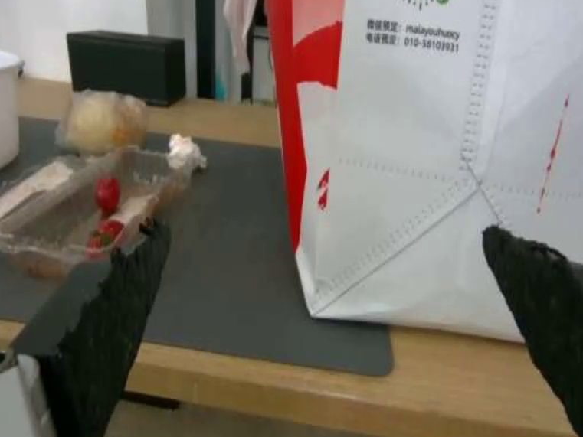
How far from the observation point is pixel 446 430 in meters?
0.23

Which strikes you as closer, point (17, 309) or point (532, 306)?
point (532, 306)

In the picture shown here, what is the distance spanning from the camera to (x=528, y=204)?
24.6 centimetres

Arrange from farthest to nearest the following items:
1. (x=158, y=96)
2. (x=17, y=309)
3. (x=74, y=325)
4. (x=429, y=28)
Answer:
1. (x=158, y=96)
2. (x=17, y=309)
3. (x=429, y=28)
4. (x=74, y=325)

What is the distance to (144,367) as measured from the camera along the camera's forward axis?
0.25 metres

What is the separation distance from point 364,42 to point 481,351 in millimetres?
195

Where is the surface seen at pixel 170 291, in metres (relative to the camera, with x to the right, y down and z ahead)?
(-0.099, 0.045, 0.303)

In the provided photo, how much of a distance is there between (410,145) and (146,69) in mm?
669

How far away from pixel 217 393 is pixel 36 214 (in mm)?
213

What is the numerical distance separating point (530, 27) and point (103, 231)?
326mm

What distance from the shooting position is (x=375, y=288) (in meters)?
0.27

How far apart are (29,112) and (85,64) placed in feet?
0.44

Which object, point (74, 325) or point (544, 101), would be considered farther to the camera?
point (544, 101)

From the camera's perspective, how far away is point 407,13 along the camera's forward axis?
0.745 feet

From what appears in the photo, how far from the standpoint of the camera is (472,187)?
0.24 metres

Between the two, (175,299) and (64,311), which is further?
(175,299)

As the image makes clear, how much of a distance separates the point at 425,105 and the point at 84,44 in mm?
760

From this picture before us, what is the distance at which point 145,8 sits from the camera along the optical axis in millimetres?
868

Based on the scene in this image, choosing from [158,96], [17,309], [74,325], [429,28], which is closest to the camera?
[74,325]

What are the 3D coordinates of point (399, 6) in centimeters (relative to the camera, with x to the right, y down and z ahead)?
(6.6, -9.6, 22.7)

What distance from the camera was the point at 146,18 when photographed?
0.88 metres

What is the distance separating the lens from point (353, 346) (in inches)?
10.70

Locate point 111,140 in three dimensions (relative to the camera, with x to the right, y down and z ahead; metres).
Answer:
(-0.242, -0.079, 0.505)
